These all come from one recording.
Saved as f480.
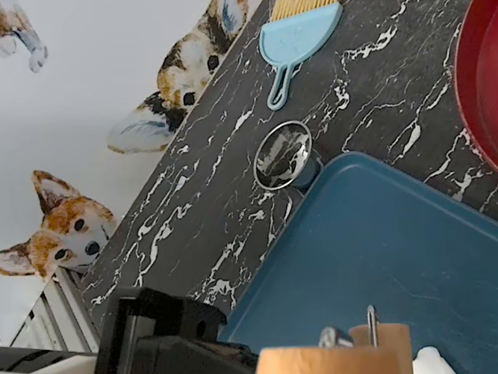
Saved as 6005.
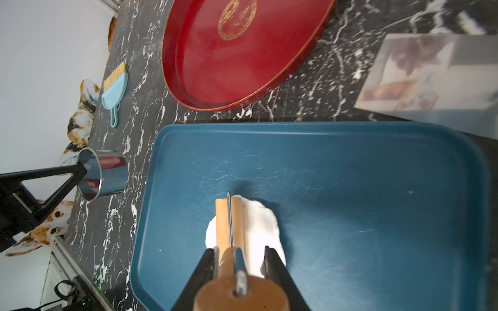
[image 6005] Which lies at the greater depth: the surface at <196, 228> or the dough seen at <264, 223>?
surface at <196, 228>
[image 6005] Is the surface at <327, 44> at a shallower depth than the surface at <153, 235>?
Yes
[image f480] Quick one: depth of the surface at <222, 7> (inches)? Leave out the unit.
30.5
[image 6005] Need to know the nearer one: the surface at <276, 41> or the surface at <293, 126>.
surface at <293, 126>
